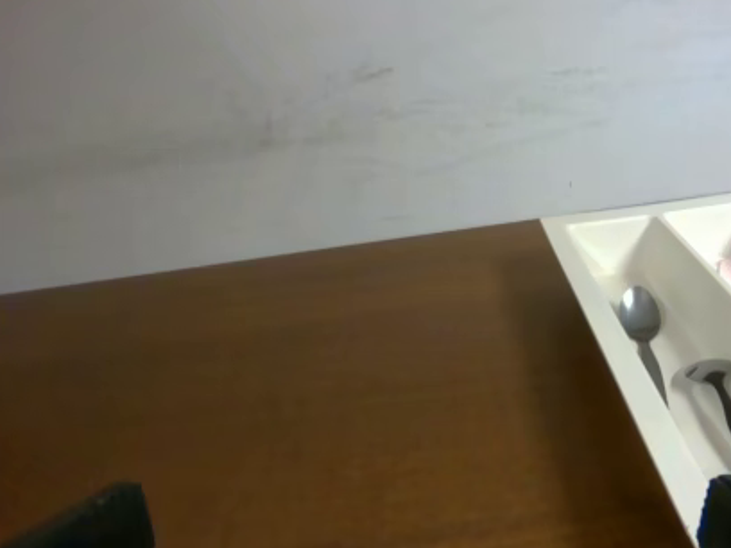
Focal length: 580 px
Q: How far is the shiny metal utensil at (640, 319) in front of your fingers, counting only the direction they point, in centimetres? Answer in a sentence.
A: The shiny metal utensil at (640, 319) lies ahead of the gripper tips, along the gripper axis, by 30.4 cm.
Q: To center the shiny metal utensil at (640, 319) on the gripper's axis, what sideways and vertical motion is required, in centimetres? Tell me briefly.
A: It's 15.3 cm right and 12.4 cm down.
